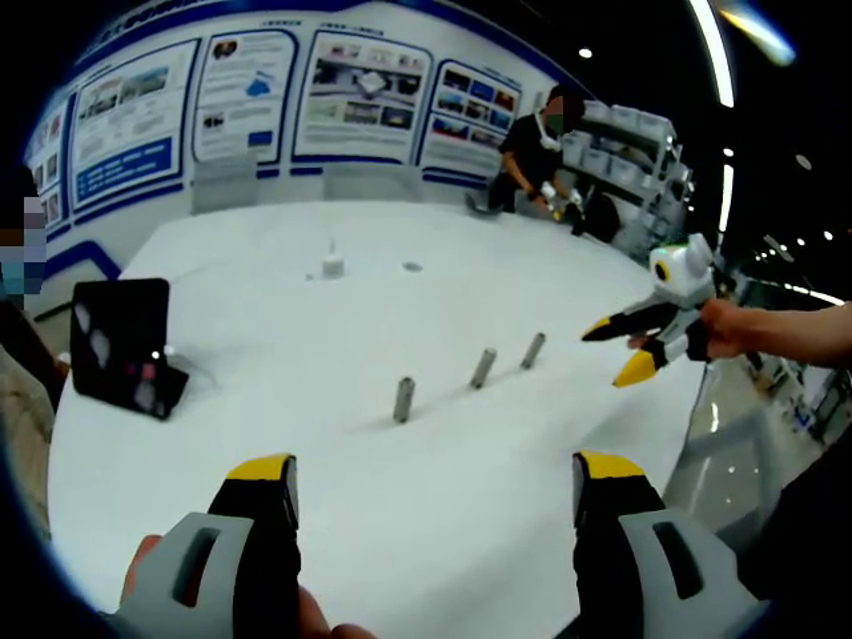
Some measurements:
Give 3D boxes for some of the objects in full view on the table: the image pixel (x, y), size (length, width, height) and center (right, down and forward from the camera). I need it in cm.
- small metal cylinder: [406, 386]; [1.4, 0.9, 5.6]; [-2.2, 8.1, 26.1] cm

